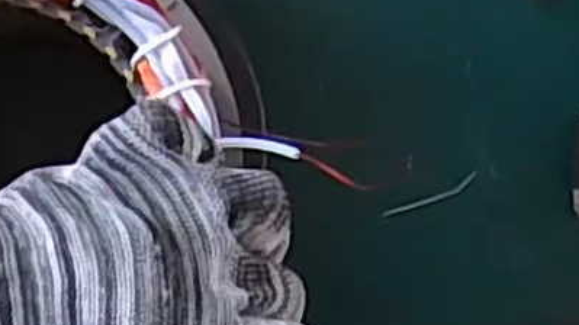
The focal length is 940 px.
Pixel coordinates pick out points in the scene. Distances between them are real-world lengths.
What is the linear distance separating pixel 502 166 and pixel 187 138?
0.258 m

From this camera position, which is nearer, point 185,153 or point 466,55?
point 185,153

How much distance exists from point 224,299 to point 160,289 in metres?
0.017

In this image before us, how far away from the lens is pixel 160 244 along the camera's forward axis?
228 millimetres

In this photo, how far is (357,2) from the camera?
46.0 cm

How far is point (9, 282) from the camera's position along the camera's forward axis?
0.222 m

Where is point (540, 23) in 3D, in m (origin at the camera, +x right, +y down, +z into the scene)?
(0.124, -0.068, 0.456)

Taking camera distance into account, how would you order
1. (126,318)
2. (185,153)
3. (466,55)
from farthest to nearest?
(466,55) > (185,153) > (126,318)

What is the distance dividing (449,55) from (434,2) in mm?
27

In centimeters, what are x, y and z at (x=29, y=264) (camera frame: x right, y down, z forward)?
(-6.1, 2.4, 22.4)

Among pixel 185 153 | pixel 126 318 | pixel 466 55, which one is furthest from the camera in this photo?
pixel 466 55

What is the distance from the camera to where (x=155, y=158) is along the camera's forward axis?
0.242 m

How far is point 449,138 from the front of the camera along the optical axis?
46.9 cm

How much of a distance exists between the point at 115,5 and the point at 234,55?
0.582 ft

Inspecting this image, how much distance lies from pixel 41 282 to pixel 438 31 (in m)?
0.287

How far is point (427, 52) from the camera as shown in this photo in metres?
0.462

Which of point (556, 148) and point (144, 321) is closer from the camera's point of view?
point (144, 321)

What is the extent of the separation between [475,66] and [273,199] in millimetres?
242

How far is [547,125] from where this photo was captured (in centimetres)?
46.3

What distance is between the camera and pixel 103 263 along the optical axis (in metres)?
0.222

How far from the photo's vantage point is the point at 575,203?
0.459 metres

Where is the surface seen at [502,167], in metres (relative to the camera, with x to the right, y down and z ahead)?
(0.107, 0.003, 0.468)
